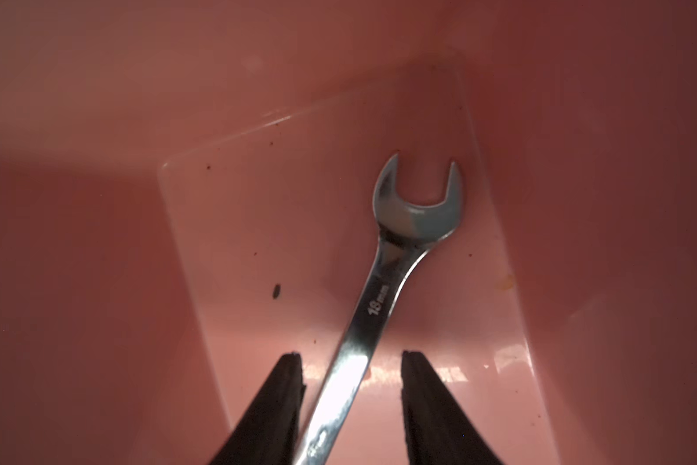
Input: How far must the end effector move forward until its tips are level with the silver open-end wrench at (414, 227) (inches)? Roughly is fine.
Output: ~2 in
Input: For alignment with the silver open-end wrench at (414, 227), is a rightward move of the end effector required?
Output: yes
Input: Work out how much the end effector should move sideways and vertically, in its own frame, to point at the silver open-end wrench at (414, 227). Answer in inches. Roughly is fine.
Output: right 1 in; up 1 in
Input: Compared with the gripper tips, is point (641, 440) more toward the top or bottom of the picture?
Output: bottom
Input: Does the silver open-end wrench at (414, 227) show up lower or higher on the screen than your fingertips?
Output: higher
